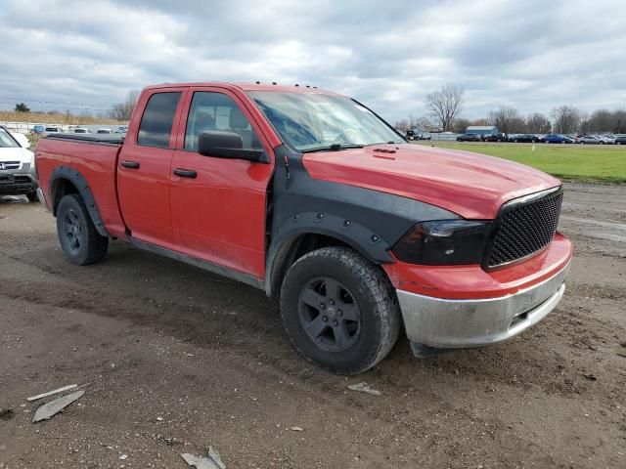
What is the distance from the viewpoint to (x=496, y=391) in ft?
10.8

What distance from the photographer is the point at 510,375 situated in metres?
3.47

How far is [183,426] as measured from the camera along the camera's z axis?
9.49 feet

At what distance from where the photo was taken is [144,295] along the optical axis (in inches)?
197

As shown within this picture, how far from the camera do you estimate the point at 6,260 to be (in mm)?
6273

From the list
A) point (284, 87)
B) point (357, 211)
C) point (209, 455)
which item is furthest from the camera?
point (284, 87)

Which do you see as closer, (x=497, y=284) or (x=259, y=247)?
(x=497, y=284)

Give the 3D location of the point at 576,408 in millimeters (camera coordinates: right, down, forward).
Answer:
(1602, 1061, 3084)

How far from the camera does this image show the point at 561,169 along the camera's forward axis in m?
19.8

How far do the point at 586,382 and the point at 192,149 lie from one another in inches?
135

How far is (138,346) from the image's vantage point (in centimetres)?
388

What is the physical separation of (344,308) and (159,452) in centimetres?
137

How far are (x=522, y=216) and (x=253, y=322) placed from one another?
2.35 meters

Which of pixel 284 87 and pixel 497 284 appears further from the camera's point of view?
pixel 284 87

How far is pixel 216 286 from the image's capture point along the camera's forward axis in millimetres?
5277

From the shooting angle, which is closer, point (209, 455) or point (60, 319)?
point (209, 455)

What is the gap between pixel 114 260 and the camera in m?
6.23

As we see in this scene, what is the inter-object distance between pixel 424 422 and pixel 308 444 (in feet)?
2.30

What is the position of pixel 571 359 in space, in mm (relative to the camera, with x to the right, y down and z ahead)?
(1880, 906, 3688)

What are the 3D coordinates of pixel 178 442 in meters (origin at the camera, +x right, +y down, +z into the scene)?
(-0.73, 1.13, 2.75)

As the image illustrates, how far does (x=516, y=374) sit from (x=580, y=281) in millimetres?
2467

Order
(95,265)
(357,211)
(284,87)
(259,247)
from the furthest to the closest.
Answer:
(95,265)
(284,87)
(259,247)
(357,211)

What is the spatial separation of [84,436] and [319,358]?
4.91ft
